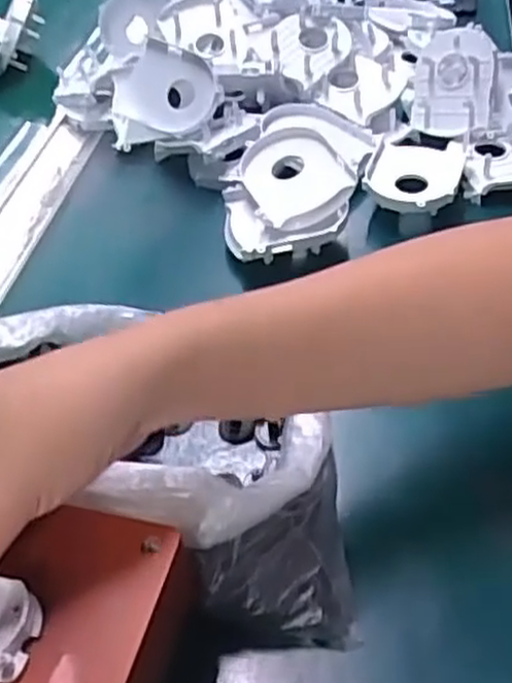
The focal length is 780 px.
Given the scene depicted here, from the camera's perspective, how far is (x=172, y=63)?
1.895 ft

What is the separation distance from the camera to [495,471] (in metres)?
0.402

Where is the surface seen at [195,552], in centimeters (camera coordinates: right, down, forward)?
(-2.5, 8.8, 33.5)

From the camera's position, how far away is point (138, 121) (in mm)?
592

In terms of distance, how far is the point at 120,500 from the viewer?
0.342 m

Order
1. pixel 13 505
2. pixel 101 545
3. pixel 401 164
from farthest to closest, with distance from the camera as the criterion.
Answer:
pixel 401 164
pixel 101 545
pixel 13 505

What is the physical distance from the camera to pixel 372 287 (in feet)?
1.040

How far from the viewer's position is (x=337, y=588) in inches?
13.78

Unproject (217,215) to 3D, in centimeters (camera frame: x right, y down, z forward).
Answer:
(-2.8, -9.4, 57.7)

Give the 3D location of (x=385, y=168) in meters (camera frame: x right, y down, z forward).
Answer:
(0.097, -0.130, 0.568)

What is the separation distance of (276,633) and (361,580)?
0.175 feet

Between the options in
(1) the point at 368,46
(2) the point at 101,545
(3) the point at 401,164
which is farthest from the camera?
(1) the point at 368,46

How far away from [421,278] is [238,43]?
39.9 centimetres

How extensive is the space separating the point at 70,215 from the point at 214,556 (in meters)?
0.329

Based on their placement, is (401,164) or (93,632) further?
(401,164)

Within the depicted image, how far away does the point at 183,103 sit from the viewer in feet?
1.971

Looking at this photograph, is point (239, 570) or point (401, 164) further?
point (401, 164)

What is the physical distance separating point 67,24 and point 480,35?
0.498 metres

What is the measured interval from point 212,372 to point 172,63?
1.172ft

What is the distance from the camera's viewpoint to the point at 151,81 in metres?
0.593

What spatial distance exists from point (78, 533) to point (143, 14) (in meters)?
0.503

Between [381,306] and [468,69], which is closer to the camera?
[381,306]

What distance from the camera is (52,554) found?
30.5 centimetres
